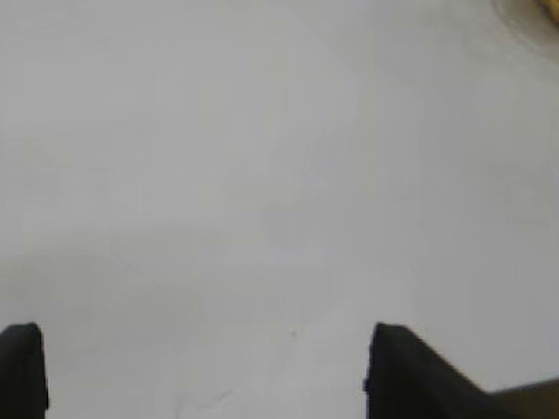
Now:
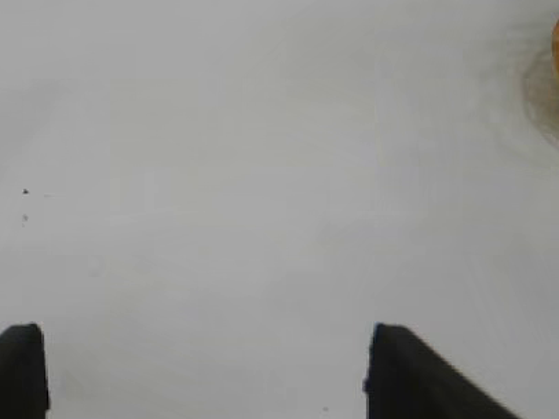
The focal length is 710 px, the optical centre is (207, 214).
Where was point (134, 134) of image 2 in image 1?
[77, 50]
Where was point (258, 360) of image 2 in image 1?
[223, 289]
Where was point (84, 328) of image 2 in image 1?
[39, 267]
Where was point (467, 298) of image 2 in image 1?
[434, 211]
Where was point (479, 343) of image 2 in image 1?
[447, 258]
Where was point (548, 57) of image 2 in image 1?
out of view
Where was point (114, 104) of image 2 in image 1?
[53, 16]
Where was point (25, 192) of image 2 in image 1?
out of view
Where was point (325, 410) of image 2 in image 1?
[294, 336]
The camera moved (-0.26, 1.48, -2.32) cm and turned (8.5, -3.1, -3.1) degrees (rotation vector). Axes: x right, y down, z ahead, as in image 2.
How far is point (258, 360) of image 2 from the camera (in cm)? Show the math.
In image 1: (223, 289)
Lens distortion: small
Corrected for the turn = (223, 289) rotated by (-8.5, 3.1, 3.1) degrees = (255, 400)
Shift in y = 400 − 360 = 40 px
Pixels from centre = 400 − 214 = 186 px
Depth = (focal length × move down − pixels from centre × move ahead) / shift = (710 × 1.48 − 186 × (-2.32)) / 40 = (1050.8 − (-431.52)) / 40 = 1482.32 / 40 = 37.1 cm
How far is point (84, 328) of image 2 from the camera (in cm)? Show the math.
In image 1: (39, 267)
Lens distortion: small
Corrected for the turn = (39, 267) rotated by (-8.5, 3.1, 3.1) degrees = (70, 365)
Shift in y = 365 − 328 = 37 px
Pixels from centre = 365 − 214 = 151 px
Depth = (focal length × move down − pixels from centre × move ahead) / shift = (710 × 1.48 − 151 × (-2.32)) / 37 = (1050.8 − (-350.32)) / 37 = 1401.12 / 37 = 37.9 cm
